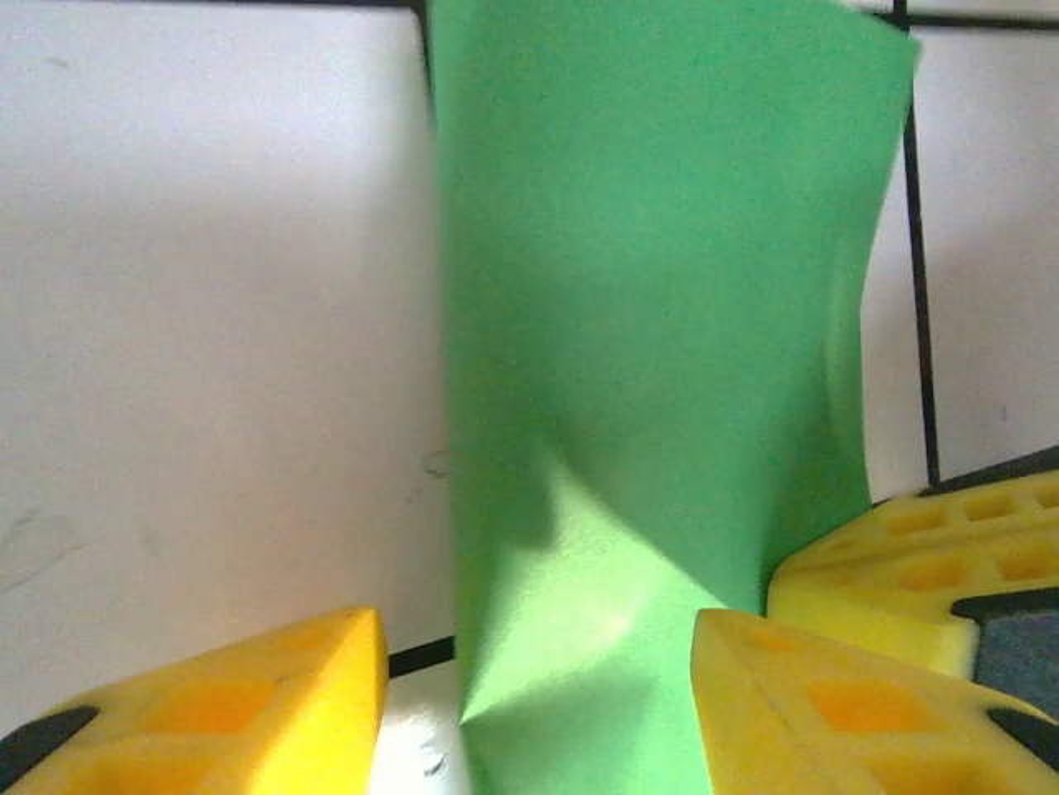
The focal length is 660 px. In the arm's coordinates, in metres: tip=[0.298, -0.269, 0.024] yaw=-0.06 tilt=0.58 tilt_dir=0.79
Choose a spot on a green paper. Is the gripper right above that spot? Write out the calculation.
Green paper: pixel (667, 169)
Where the gripper would land: (497, 604)
Gap right in the picture ≈ 0.031 m
Gap up in the picture ≈ 0.075 m
Picture right, in the arm's axes = (cos(yaw), sin(yaw)) = (cos(-0.06), sin(-0.06)) = (0.998, -0.060)
Picture up, in the arm's axes = (-sin(yaw), cos(yaw)) = (0.060, 0.998)
Move = gap right × picture right + gap up × picture up = 0.031 × (0.998, -0.060) + 0.075 × (0.060, 0.998) = (0.035, 0.073) m
New position = tip + move = (0.298, -0.269) + (0.035, 0.073) = (0.333, -0.196) m
Distance to move = √(0.035² + 0.073²) = 0.081 m
Lined up (within 0.02 m)? 0.081 ≥ 0.02, so no
